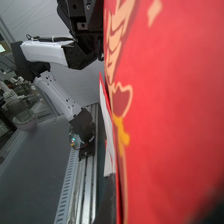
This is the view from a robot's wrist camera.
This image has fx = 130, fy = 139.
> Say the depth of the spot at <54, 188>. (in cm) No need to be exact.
about 47 centimeters
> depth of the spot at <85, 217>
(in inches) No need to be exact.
about 15 inches
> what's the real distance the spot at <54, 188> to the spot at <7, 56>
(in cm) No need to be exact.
about 79 centimeters
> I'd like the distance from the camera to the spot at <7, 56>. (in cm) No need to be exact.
about 79 centimeters
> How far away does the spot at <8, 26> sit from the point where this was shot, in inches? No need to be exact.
about 25 inches
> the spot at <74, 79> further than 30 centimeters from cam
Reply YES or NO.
YES
